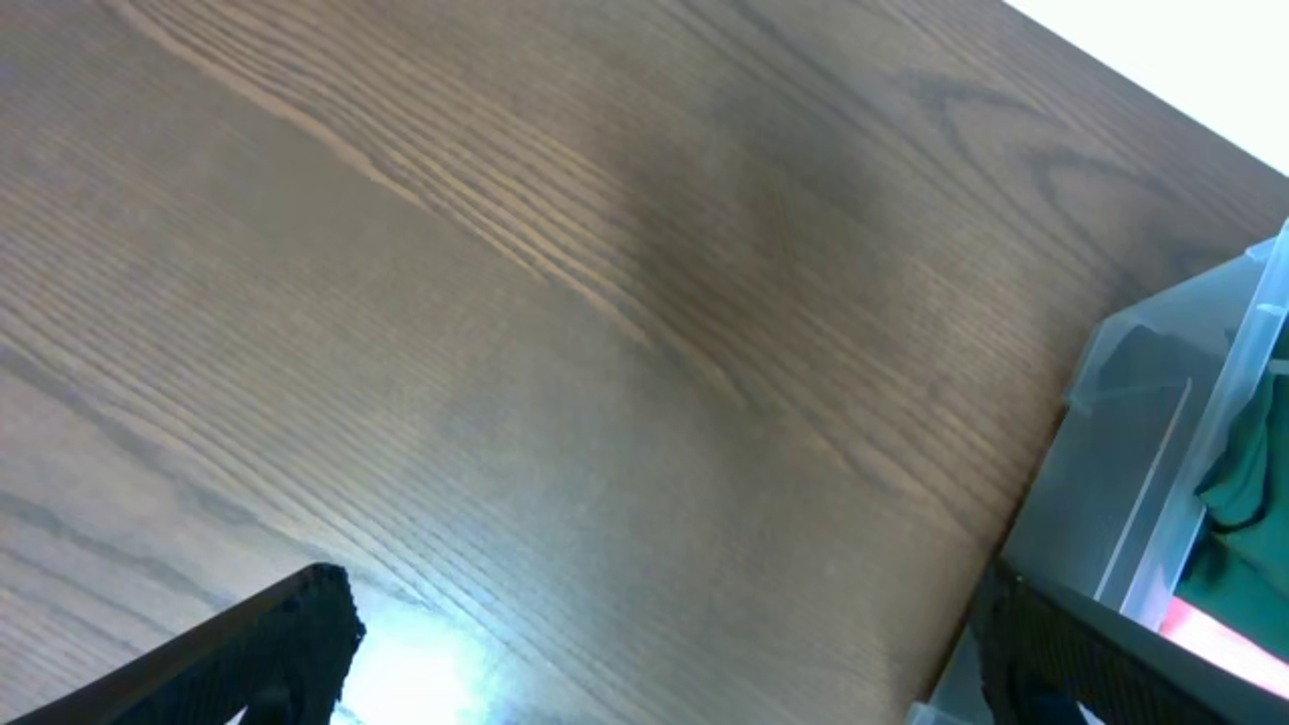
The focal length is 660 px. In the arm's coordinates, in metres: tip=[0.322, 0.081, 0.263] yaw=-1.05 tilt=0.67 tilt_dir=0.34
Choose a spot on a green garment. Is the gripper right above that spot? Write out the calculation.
Green garment: at (1233, 585)
Where the gripper would land: (576, 522)
Offset right in the image ≈ 0.270 m
Offset up in the image ≈ -0.021 m
Image right, in the arm's axes = (cos(yaw), sin(yaw)) = (cos(-1.05), sin(-1.05)) = (0.498, -0.867)
Image up, in the arm's axes = (-sin(yaw), cos(yaw)) = (0.867, 0.498)
Move = offset right × image right + offset up × image up = 0.270 × (0.498, -0.867) + (-0.021) × (0.867, 0.498) = (0.116, -0.245) m
New position = tip + move = (0.322, 0.081) + (0.116, -0.245) = (0.438, -0.164) m
Distance to move = √(0.116² + (-0.245)²) = 0.271 m
Lined up (within 0.02 m)? 0.271 ≥ 0.02, so no
